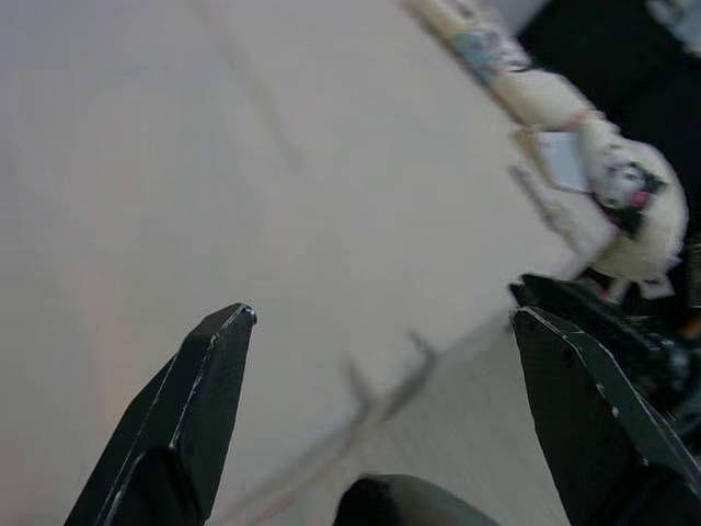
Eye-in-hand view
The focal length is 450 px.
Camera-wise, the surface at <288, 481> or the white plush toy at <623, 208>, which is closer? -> The surface at <288, 481>
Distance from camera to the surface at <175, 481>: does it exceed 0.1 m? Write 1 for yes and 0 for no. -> 0
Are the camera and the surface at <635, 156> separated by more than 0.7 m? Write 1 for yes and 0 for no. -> 1
